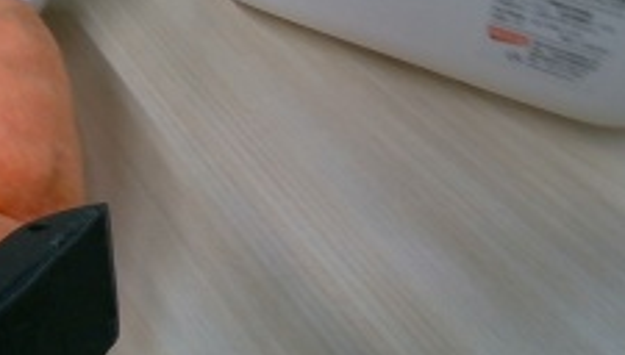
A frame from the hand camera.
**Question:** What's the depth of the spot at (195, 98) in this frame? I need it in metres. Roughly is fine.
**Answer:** 0.19 m

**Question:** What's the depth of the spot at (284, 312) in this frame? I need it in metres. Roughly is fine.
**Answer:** 0.15 m

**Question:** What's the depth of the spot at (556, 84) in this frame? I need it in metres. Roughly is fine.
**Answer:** 0.15 m

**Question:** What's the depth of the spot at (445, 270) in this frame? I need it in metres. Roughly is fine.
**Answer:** 0.15 m

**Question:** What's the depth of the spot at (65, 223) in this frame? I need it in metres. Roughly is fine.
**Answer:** 0.08 m

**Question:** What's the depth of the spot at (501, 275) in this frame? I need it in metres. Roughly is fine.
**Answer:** 0.15 m

